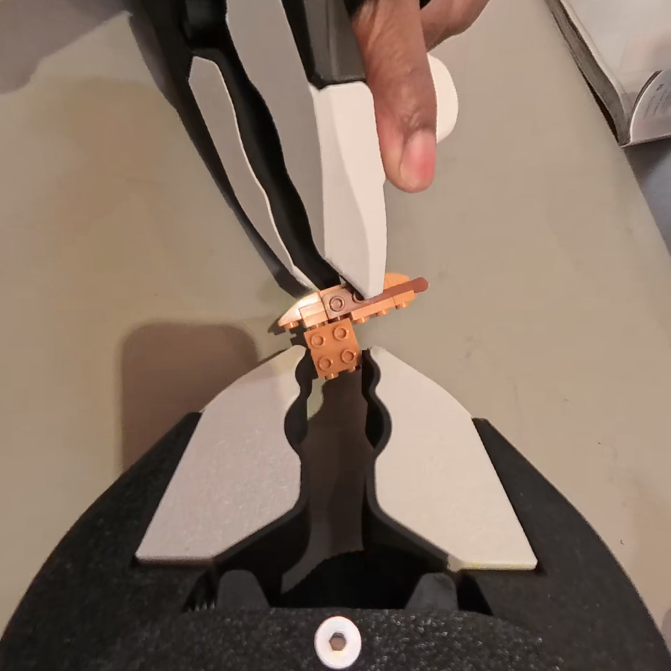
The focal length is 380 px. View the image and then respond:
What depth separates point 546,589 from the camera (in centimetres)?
5.6

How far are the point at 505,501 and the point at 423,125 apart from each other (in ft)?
0.308

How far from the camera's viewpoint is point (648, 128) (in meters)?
0.225

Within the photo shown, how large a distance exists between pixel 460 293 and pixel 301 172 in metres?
0.097

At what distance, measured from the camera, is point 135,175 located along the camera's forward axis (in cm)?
16.0

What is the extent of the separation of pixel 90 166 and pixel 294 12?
0.109 metres

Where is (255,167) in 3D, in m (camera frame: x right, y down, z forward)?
(-0.026, -0.053, 0.131)

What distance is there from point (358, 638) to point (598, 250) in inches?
8.64

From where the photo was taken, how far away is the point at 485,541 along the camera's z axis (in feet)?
0.207

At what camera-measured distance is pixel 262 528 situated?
6.4cm

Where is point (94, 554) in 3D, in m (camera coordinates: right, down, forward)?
(-0.040, 0.036, 0.060)

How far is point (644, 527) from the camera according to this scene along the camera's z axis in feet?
0.519

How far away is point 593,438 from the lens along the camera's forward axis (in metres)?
0.167

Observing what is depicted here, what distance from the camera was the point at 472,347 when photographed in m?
0.169

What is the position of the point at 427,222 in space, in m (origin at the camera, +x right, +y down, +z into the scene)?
(0.043, -0.051, 0.184)

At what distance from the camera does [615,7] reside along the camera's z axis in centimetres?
25.4
